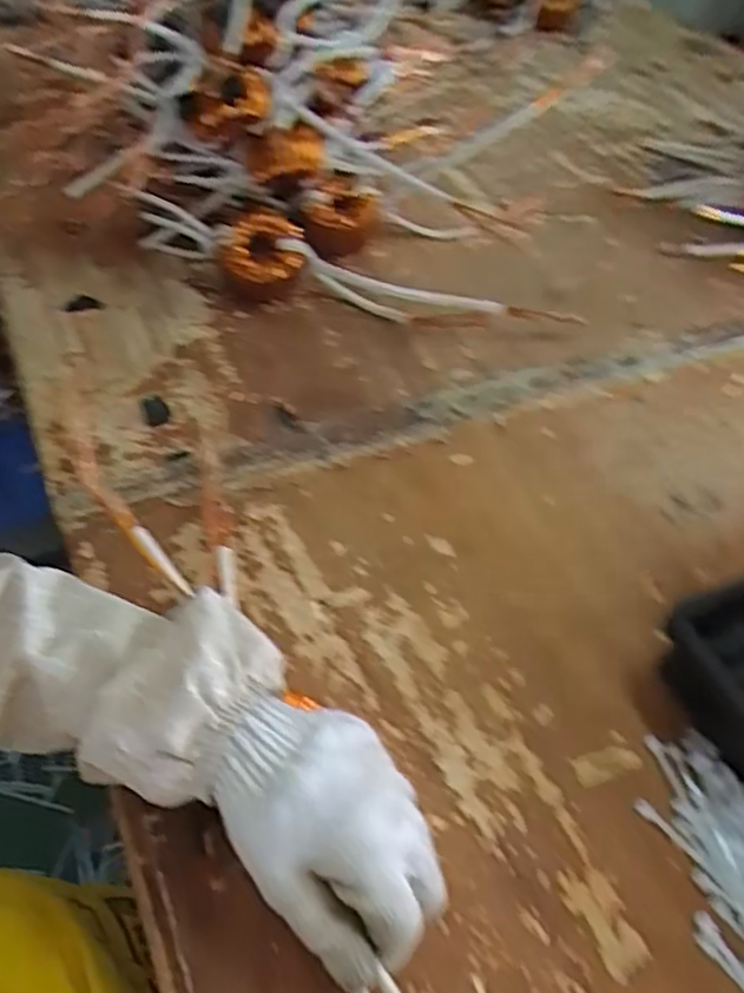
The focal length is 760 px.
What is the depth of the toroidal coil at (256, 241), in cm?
71.0
